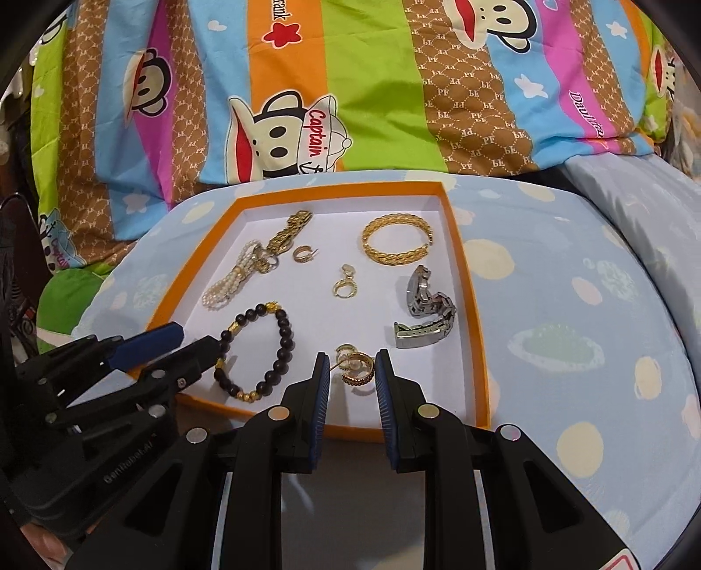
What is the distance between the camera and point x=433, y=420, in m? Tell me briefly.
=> The depth of point x=433, y=420 is 0.073 meters.
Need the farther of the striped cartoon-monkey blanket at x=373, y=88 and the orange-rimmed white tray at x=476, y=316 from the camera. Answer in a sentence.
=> Depth comparison of the striped cartoon-monkey blanket at x=373, y=88 and the orange-rimmed white tray at x=476, y=316: the farther is the striped cartoon-monkey blanket.
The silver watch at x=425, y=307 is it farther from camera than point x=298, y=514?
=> yes
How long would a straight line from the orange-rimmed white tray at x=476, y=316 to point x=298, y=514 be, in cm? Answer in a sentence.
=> Going straight from the orange-rimmed white tray at x=476, y=316 to point x=298, y=514 covers 13.6 centimeters.
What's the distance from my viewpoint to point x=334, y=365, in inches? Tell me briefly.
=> The distance from the camera to point x=334, y=365 is 6.0 inches.
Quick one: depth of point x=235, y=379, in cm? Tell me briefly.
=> Looking through the camera, point x=235, y=379 is about 15.3 centimeters away.
